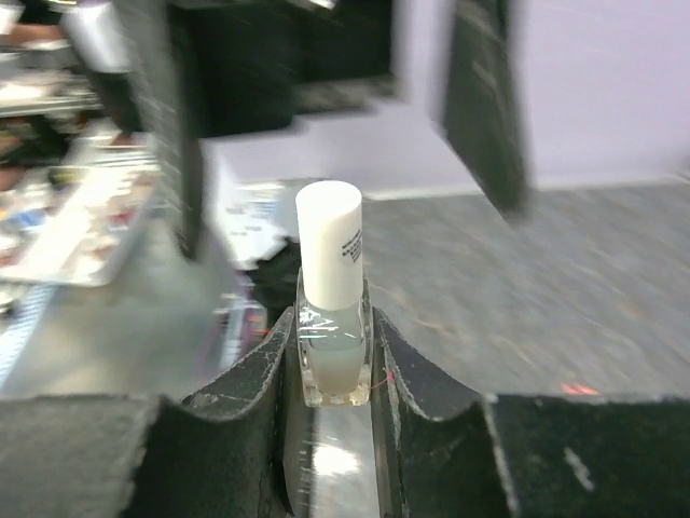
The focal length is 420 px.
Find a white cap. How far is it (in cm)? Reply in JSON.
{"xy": [329, 205], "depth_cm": 9.6}
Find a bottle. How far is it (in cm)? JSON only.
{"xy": [334, 307], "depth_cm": 11.0}
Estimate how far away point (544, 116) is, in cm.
72.6
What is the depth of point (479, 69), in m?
0.124
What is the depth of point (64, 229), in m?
0.765
